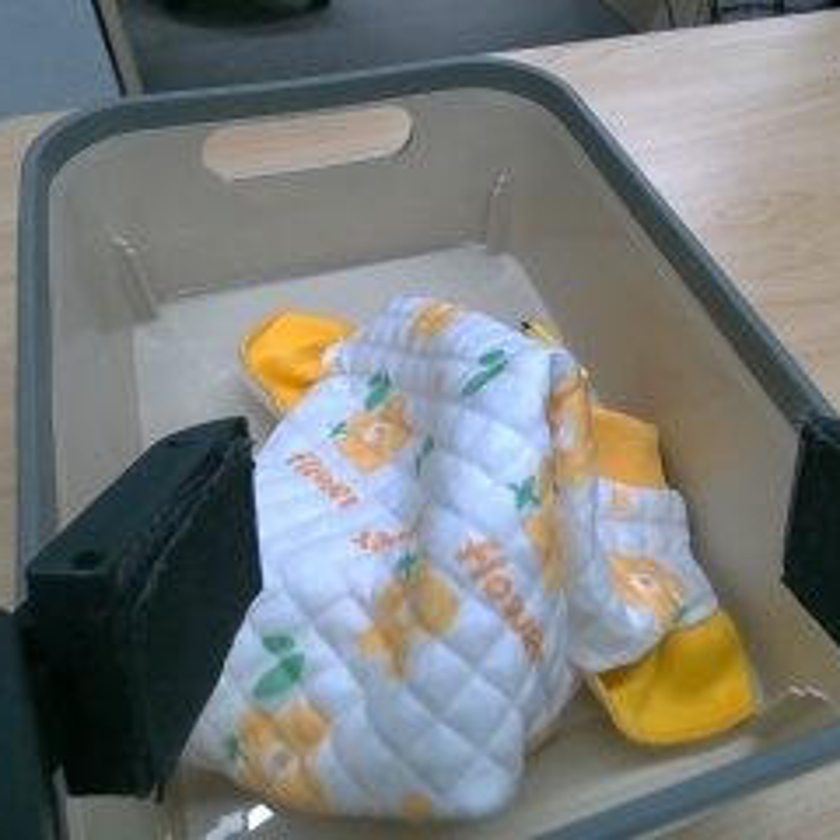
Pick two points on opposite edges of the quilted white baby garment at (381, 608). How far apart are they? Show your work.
True size ≈ 12.0 cm
Edges: (215, 764), (589, 416)
Apparent size = √((589 − 215)² + (764 − 416)²) = 511 px
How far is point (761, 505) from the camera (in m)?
0.220
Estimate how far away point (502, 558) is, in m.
0.160
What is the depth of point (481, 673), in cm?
15.3
